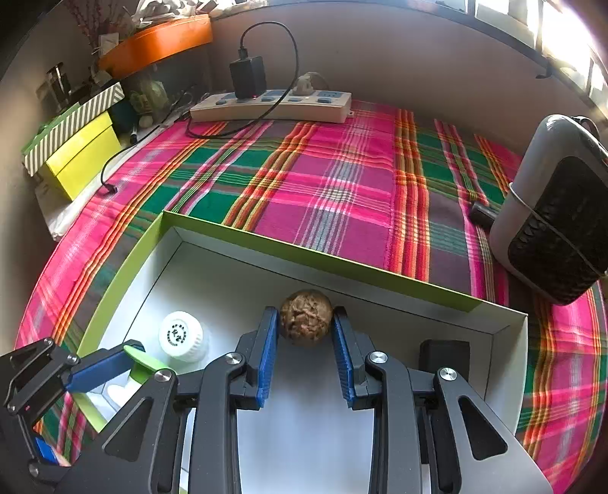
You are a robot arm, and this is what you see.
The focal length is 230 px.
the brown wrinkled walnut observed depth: 10.8 centimetres.
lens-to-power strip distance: 26.9 centimetres.
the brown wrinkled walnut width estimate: 2.6 centimetres.
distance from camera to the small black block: 9.3 centimetres.
